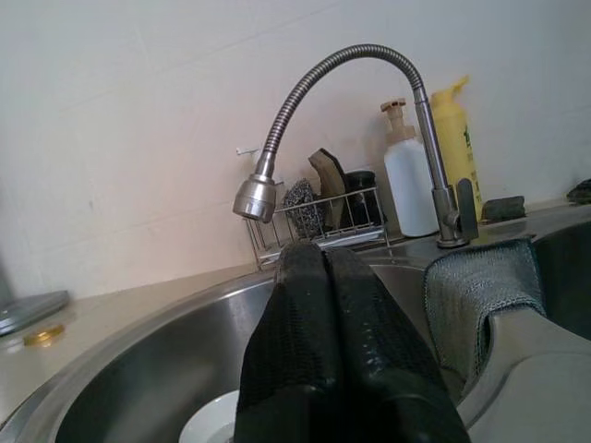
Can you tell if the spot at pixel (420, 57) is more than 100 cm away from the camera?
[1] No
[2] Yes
1
